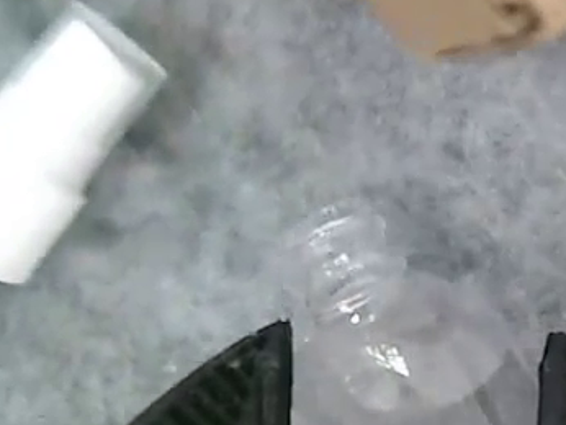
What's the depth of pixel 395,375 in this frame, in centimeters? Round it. approximately 14 cm
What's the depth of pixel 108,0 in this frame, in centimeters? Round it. approximately 14 cm
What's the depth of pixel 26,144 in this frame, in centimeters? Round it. approximately 13 cm
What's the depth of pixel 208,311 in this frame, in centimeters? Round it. approximately 15 cm
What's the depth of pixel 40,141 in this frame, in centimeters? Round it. approximately 13 cm
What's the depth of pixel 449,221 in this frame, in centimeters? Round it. approximately 15 cm
